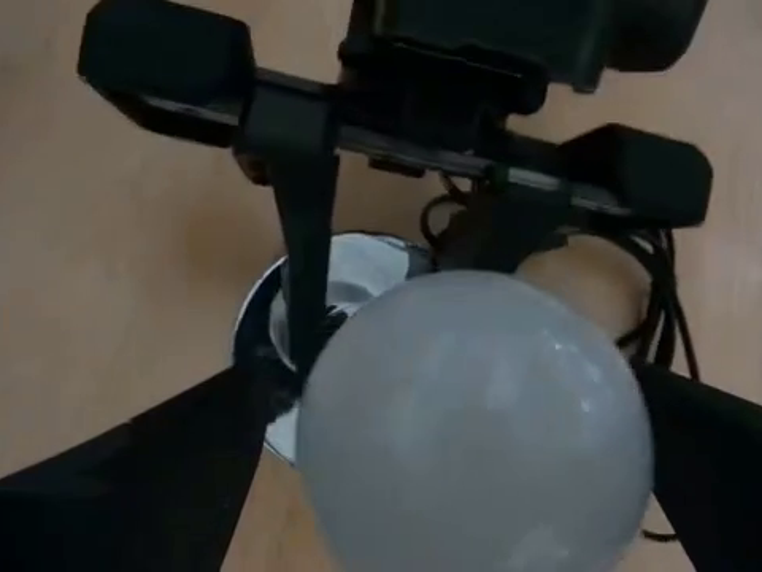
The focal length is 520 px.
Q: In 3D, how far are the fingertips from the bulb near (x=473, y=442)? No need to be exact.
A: I'd put it at 1 inch.
